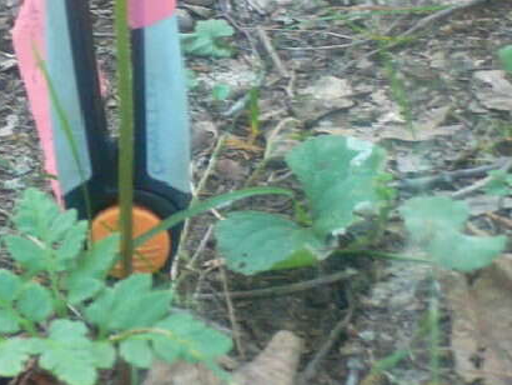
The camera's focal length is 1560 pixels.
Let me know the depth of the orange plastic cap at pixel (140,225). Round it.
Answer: 54 centimetres
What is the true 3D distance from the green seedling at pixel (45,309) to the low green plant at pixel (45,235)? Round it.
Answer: 3 centimetres
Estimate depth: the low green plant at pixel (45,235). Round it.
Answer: 48 centimetres
